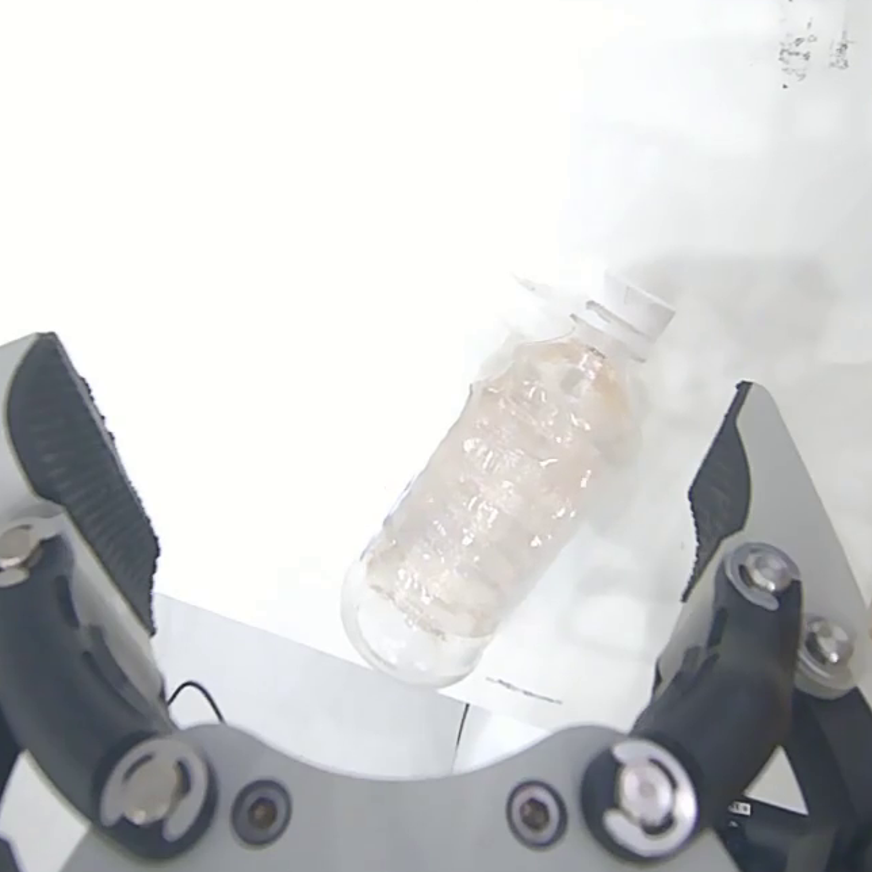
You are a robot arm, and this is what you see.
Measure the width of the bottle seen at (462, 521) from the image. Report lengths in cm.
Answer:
The bottle seen at (462, 521): about 6.5 centimetres.
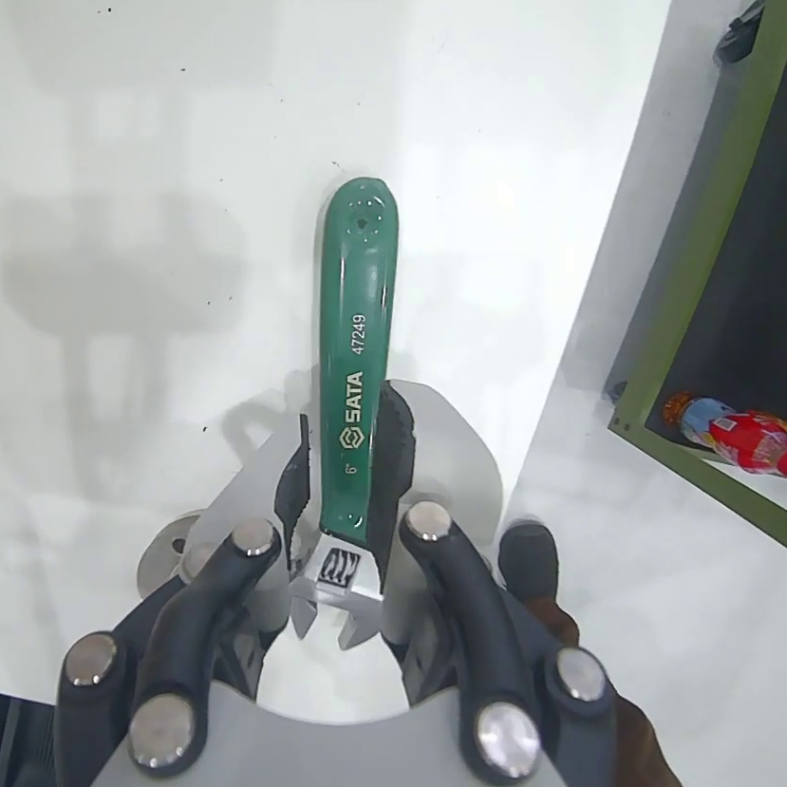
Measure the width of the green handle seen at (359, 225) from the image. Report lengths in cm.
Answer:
The green handle seen at (359, 225): about 1.9 centimetres.
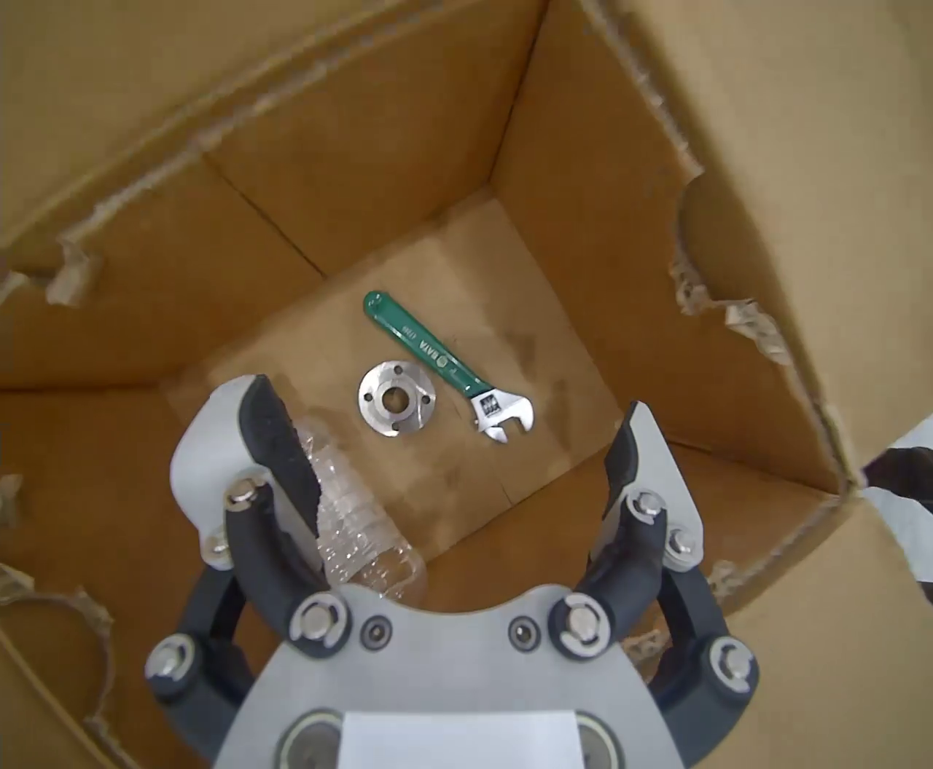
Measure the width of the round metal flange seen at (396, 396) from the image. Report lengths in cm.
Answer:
The round metal flange seen at (396, 396): about 5.6 centimetres.
